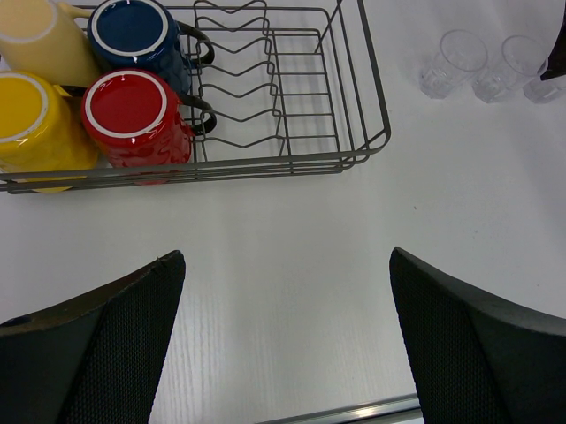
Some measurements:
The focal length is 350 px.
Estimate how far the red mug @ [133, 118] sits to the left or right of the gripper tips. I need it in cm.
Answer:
13.4 left
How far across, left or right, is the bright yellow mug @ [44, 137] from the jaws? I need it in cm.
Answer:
20.6 left
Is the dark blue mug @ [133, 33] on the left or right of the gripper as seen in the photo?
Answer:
left
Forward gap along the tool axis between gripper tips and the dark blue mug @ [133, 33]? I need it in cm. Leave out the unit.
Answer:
26.1
